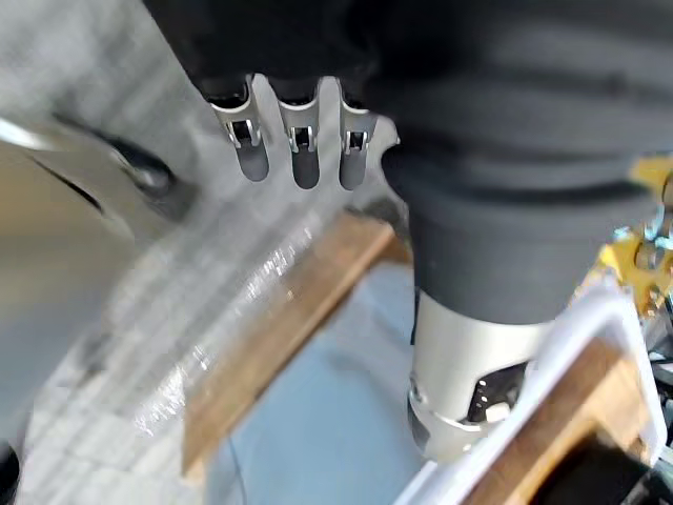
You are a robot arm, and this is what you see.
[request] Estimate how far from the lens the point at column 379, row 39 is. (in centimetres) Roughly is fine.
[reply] 6
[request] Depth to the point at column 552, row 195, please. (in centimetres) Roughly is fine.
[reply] 6
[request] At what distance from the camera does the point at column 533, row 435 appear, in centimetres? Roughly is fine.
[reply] 27
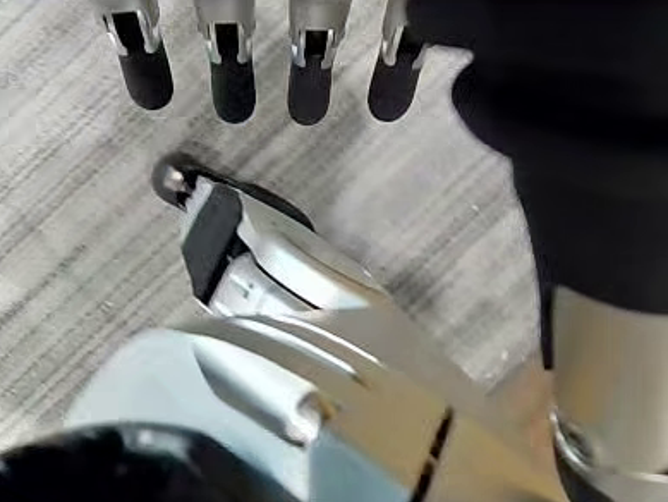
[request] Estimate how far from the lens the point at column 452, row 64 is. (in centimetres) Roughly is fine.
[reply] 57
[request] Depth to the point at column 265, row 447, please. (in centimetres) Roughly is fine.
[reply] 11
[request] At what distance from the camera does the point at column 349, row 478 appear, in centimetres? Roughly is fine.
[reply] 11
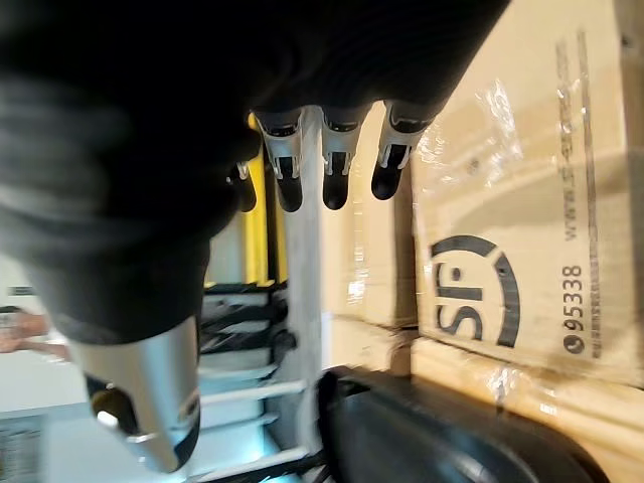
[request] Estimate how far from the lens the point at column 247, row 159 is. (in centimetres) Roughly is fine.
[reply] 7
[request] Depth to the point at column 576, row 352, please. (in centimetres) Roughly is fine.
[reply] 18
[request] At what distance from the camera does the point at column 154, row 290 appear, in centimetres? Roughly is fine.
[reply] 6
